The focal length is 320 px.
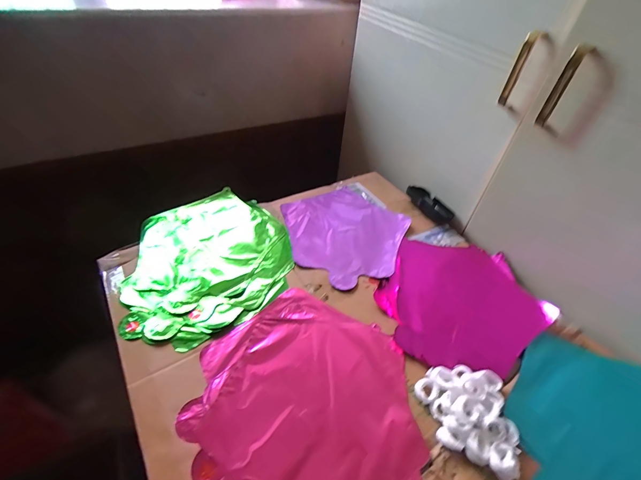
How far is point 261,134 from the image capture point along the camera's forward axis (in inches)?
41.27

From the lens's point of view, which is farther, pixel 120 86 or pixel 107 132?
pixel 107 132

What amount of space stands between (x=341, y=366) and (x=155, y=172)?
0.828 m

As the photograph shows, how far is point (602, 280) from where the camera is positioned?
56.8 cm

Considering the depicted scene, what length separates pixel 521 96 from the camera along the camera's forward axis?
486 mm

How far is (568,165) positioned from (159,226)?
2.470 ft

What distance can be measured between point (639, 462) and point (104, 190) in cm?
114.3

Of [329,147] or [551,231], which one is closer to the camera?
[551,231]

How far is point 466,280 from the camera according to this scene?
1.764ft

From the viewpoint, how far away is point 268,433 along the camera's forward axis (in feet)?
1.152

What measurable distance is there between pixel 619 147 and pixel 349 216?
47.9 cm

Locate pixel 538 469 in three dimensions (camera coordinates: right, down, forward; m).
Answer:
(0.234, 0.246, 0.347)

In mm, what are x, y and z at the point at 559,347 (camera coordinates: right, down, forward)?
(339, 152, 457)

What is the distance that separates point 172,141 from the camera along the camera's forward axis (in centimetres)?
89.2

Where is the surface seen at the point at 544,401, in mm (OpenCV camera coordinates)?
(282, 202, 405)

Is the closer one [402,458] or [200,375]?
[402,458]

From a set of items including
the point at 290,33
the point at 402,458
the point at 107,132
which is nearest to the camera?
the point at 402,458

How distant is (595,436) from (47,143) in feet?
3.288

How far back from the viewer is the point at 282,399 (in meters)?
0.376

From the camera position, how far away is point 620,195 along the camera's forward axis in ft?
1.846

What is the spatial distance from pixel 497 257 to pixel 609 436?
28.6 centimetres

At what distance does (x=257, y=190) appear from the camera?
48.90 inches

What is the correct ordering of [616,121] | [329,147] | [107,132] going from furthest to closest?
[329,147] > [107,132] > [616,121]
